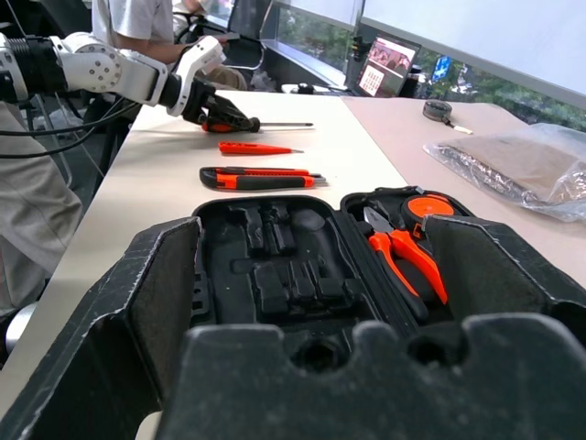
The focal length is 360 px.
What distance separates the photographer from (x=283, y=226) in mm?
355

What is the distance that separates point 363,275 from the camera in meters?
0.294

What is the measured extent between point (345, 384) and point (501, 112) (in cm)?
93.7

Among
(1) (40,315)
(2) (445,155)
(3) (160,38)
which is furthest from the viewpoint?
(3) (160,38)

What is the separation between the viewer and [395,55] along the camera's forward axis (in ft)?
3.432

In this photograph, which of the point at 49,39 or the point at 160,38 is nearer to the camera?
the point at 49,39

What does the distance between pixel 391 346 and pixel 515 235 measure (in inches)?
1.67

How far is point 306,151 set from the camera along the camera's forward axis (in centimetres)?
54.0

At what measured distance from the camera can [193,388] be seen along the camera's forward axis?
42 mm

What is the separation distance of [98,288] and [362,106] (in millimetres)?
747

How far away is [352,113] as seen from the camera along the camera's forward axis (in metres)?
0.706

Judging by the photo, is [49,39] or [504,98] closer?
[49,39]

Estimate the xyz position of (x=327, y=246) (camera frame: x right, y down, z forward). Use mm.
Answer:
(34, 28, 335)

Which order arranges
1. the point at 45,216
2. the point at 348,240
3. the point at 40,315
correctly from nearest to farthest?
the point at 40,315 < the point at 348,240 < the point at 45,216

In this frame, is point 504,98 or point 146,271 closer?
point 146,271

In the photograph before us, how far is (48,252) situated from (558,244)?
3.006 ft

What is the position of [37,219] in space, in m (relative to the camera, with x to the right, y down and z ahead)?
(-0.545, 0.010, 0.767)

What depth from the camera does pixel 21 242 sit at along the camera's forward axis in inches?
30.10

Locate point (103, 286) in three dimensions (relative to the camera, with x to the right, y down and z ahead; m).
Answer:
(-0.032, 0.012, 0.061)

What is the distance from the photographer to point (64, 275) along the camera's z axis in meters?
0.297

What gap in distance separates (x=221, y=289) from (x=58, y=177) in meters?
0.708

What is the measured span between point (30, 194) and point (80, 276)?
59.5 cm

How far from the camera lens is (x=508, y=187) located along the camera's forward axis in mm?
454
